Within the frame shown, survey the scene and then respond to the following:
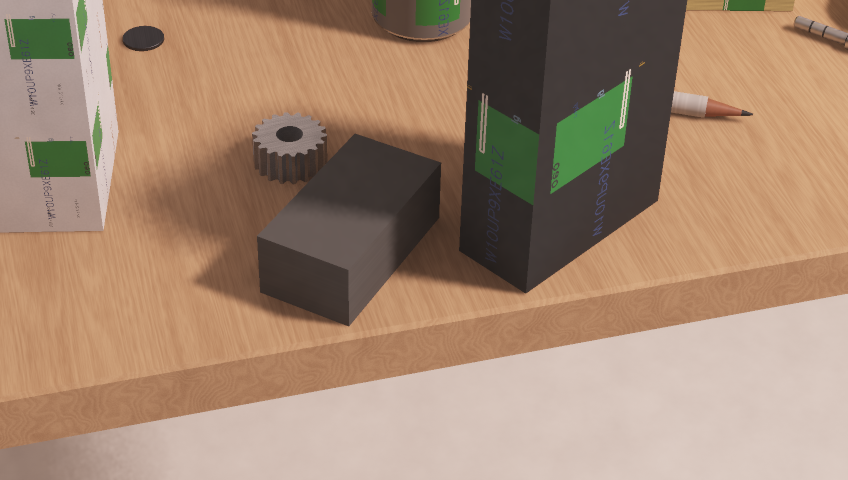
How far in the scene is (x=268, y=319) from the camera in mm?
680

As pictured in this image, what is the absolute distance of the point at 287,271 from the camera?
67.7 centimetres

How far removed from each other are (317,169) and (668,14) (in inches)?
7.06

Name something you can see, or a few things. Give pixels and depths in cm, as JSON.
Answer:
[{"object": "gear", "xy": [289, 147], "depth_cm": 74.4}, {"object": "block", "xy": [349, 229], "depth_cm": 67.7}]

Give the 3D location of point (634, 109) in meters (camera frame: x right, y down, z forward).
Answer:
(0.088, -0.055, 0.688)

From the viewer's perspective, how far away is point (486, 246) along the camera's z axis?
2.295ft

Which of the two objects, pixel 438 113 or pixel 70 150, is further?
pixel 438 113

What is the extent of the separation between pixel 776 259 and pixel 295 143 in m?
0.221

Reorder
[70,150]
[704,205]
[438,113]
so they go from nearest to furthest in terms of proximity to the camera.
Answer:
[70,150], [704,205], [438,113]

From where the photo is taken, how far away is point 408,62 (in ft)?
2.713

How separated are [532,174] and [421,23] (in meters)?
0.198

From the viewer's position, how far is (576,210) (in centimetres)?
69.3

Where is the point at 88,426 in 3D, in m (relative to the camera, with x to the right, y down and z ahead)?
(-0.136, 0.075, 0.665)

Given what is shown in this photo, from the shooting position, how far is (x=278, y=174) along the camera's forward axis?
2.458 feet

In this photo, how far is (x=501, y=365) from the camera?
189.0cm

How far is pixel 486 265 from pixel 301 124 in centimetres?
11.7

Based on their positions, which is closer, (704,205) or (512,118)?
(512,118)

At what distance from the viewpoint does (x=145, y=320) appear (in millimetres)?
678
